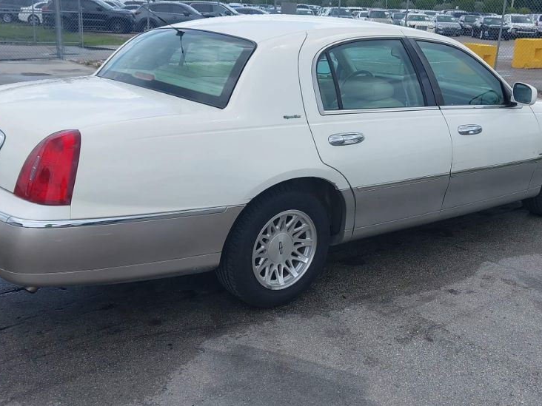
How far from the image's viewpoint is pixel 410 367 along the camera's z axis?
138 inches

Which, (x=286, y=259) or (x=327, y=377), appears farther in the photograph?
(x=286, y=259)

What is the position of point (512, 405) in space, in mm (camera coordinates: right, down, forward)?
(1127, 949, 3215)

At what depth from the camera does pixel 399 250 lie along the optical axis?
5152 millimetres

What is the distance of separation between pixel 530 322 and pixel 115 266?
7.98 ft

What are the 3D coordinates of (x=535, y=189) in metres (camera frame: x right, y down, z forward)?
(2.19, -0.11, 5.68)

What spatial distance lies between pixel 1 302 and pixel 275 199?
170cm

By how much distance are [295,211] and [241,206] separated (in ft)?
1.39

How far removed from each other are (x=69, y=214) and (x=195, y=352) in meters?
0.97

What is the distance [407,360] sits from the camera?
3572 mm

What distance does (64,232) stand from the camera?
3.16 metres

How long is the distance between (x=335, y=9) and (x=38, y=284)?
865 inches

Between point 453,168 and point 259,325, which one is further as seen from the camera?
point 453,168

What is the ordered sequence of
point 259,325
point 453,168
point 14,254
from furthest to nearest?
1. point 453,168
2. point 259,325
3. point 14,254

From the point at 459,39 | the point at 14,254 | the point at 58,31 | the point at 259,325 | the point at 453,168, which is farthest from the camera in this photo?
the point at 459,39

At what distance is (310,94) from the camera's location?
13.3 ft

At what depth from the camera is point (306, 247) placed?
414 centimetres

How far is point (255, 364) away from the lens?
3.46 meters

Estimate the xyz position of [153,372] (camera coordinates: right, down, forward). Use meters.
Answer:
(-0.57, 0.82, 3.35)

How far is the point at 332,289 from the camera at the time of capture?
4413mm

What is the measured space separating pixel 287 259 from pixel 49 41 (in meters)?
17.3

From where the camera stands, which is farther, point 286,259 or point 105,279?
point 286,259

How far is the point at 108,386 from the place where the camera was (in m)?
3.21
